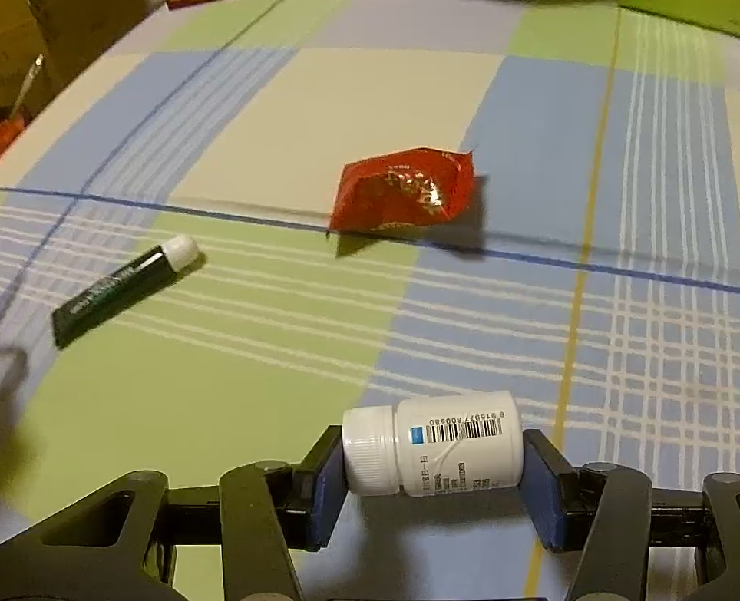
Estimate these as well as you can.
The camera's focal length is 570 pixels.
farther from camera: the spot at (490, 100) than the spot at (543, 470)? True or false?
True

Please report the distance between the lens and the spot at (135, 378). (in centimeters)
22.4 centimetres

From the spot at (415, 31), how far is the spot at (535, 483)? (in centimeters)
35.0 centimetres

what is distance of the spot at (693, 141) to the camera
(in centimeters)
26.7 centimetres

